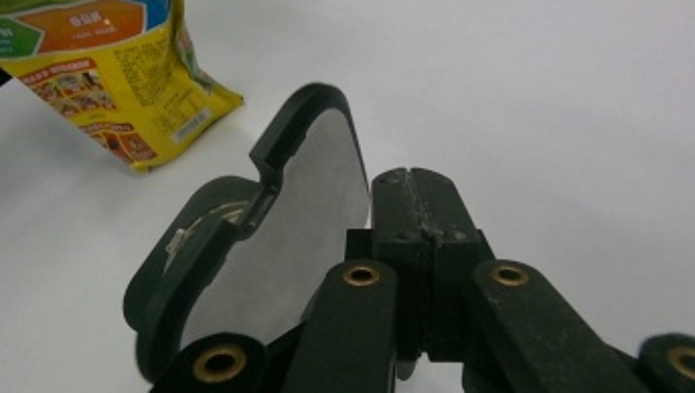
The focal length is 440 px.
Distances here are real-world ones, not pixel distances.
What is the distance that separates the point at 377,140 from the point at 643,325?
0.18m

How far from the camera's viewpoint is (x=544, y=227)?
22.3 cm

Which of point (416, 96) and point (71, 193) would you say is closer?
point (416, 96)

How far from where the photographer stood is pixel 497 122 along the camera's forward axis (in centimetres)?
26.7

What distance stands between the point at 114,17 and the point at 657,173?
0.31 m

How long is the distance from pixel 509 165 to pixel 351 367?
0.717ft

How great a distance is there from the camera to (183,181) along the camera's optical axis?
32.8 centimetres

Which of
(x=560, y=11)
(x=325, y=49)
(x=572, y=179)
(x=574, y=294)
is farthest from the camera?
(x=325, y=49)

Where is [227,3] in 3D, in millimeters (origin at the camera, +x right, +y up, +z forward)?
(-122, 198, 451)

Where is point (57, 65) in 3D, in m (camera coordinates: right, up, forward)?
(-0.179, 0.081, 0.280)

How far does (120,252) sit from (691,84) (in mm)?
374

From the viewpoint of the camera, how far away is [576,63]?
0.27m

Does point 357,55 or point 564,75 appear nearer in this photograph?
point 564,75

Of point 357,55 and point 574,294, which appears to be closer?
point 574,294

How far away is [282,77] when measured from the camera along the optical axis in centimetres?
35.7

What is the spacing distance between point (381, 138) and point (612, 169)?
137mm

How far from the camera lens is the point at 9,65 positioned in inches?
10.78

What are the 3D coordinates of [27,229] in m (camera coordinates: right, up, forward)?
(-0.247, -0.026, 0.353)

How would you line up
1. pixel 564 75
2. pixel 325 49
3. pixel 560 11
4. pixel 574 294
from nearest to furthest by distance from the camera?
pixel 574 294 < pixel 564 75 < pixel 560 11 < pixel 325 49

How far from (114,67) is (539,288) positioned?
0.29 m

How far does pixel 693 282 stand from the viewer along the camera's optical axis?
0.19 metres

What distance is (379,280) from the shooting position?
0.244 ft

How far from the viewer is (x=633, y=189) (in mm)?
218
